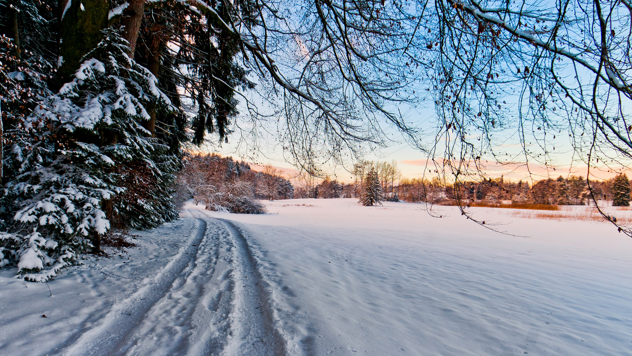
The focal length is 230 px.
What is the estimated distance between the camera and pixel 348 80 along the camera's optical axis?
4.48 meters

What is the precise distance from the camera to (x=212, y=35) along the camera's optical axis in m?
6.01

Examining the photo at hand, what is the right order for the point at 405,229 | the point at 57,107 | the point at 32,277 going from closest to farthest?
the point at 32,277 < the point at 57,107 < the point at 405,229

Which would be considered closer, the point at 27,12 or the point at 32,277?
the point at 32,277

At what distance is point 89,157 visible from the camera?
3791 millimetres

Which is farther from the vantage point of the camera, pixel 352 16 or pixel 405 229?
pixel 405 229

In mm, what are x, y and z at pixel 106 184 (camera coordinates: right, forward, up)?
(-3680, 3967, -113)

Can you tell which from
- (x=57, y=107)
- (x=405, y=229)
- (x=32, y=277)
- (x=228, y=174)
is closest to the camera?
(x=32, y=277)

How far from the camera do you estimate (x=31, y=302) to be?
2460 mm

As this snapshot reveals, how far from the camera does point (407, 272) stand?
477 cm

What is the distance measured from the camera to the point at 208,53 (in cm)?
601

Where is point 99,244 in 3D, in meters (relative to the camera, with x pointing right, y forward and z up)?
(-4.26, 4.43, -1.31)

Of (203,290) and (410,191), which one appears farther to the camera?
(410,191)

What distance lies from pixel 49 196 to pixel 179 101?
733 cm

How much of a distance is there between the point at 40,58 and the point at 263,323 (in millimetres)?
7138

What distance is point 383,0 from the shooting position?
8.24ft

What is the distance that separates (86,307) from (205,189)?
24.0 metres

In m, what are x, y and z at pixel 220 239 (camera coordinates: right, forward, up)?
(-3.02, 7.20, -1.95)

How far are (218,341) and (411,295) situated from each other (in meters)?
2.75

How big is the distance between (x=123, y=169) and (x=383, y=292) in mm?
6023

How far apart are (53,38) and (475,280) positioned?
1186 centimetres

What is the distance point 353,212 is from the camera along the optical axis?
24.8 metres

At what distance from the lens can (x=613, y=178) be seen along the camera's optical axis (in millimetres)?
2329
